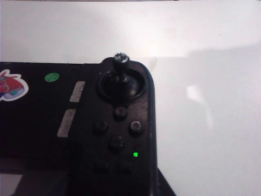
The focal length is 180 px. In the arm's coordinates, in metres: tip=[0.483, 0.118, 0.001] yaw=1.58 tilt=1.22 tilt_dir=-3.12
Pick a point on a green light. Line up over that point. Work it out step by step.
Green light: at (135, 154)
Going straight down, the gripper lands at: (115, 169)
Offset right in the picture ≈ 0.010 m
Offset up in the picture ≈ 0.003 m
Picture right, in the arm's axes = (cos(yaw), sin(yaw)) = (cos(1.58), sin(1.58)) = (-0.009, 1.000)
Picture up, in the arm's axes = (-sin(yaw), cos(yaw)) = (-1.000, -0.009)
Move = offset right × picture right + offset up × picture up = 0.010 × (-0.009, 1.000) + 0.003 × (-1.000, -0.009) = (-0.003, 0.010) m
Target = tip + move = (0.483, 0.118) + (-0.003, 0.010) = (0.480, 0.128) m
Distance to move = √((-0.003)² + 0.010²) = 0.010 m
Lined up before moving (within 0.02 m)? 0.010 < 0.02, so yes
